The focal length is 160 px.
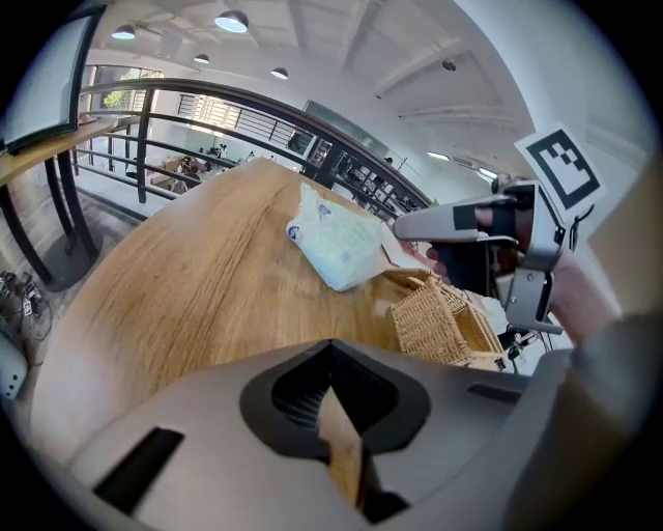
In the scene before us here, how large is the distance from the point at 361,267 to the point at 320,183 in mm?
782

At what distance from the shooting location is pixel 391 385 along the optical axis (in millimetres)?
53

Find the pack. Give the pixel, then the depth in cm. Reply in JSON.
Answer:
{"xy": [337, 245], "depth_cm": 20.4}

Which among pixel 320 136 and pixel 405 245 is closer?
pixel 405 245

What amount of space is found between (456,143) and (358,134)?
3280 millimetres

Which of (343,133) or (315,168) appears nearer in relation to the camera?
(343,133)

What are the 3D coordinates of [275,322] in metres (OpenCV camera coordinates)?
(-0.055, 0.056, 0.146)

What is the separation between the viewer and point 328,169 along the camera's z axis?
0.782 meters

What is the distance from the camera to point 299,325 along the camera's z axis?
0.518 feet

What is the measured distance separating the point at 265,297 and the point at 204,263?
0.076 m

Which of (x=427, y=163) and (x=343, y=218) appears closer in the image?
(x=343, y=218)

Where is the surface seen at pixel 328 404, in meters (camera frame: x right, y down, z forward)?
(-0.002, 0.139, 0.125)

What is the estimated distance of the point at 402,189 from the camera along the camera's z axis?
860mm

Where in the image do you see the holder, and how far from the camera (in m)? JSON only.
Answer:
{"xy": [442, 323], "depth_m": 0.166}

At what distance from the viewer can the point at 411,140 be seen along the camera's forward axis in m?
4.140

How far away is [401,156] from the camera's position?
4568 millimetres

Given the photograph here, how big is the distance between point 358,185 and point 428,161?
3.385 m

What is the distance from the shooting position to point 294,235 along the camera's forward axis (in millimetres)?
227

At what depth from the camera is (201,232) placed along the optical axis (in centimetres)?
16.2
